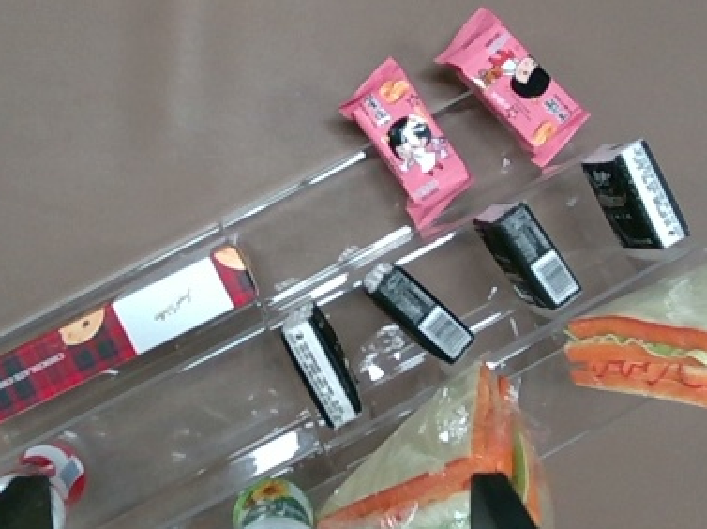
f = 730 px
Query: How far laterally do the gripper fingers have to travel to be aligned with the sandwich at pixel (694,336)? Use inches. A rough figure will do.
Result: Estimate: 8 in to the right.
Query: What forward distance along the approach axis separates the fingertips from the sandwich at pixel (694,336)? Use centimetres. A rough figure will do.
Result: Still 23 cm.
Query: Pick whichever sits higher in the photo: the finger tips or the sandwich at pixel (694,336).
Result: In the photo, the sandwich at pixel (694,336) appears higher than the finger tips.
